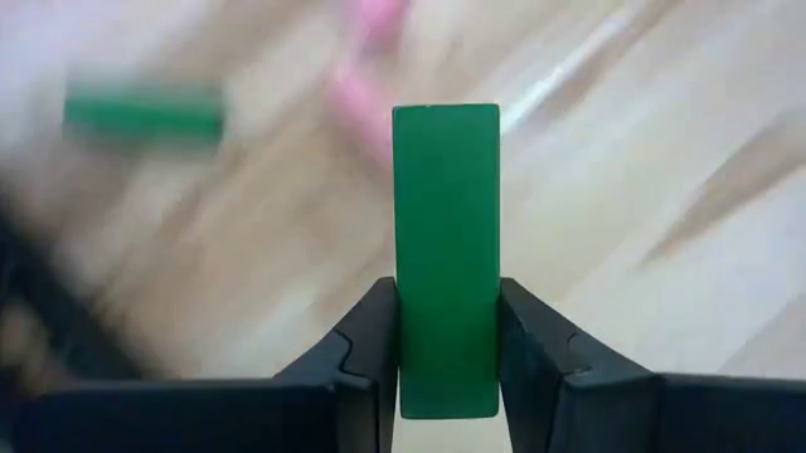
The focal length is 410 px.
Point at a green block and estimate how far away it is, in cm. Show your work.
Location: (443, 134)
Edge pixels: (446, 106), (446, 418)
Size in the image = 418 - 106 = 312 px
True size ≈ 6.8 cm
Depth = focal length × true size / size in the image = 410 × 6.8 / 312 = 8.9 cm
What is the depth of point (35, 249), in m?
0.210
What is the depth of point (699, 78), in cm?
22.5
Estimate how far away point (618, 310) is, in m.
0.227
